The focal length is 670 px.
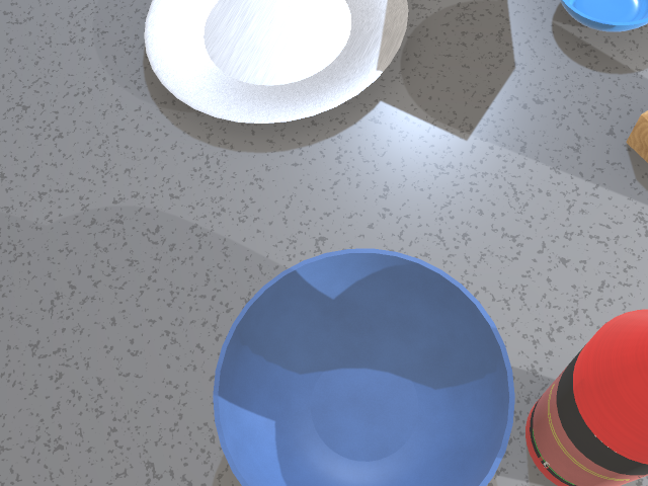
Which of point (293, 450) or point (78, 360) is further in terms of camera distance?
point (78, 360)

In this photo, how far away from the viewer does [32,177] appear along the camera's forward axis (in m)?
0.535

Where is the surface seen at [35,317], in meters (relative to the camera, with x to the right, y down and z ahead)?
(-0.208, 0.054, 0.481)

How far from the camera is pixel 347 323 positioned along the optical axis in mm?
445

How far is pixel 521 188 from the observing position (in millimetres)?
491

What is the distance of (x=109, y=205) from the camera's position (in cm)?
51.7

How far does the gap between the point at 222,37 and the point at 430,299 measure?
307 mm

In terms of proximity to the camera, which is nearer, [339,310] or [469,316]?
[469,316]

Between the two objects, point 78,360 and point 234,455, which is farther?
point 78,360

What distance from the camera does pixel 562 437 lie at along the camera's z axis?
338mm

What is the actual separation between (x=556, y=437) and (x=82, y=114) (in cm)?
44.0

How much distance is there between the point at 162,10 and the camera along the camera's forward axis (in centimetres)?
58.3

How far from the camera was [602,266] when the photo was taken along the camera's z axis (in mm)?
459

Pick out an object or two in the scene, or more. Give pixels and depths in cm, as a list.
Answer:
- bowl (363, 378): 43.6 cm

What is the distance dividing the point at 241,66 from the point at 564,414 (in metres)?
0.381

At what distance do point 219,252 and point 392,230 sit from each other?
128 millimetres

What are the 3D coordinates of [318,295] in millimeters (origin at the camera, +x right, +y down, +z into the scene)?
(-4, 34, 434)

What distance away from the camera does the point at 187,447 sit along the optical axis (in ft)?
1.412
